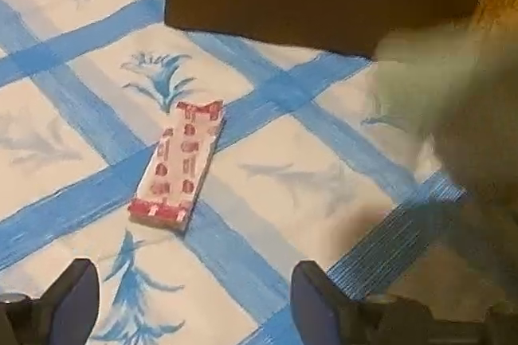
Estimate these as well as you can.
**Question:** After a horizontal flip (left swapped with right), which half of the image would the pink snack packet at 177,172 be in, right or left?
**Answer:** right

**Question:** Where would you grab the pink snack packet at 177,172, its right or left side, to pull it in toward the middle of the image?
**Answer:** right

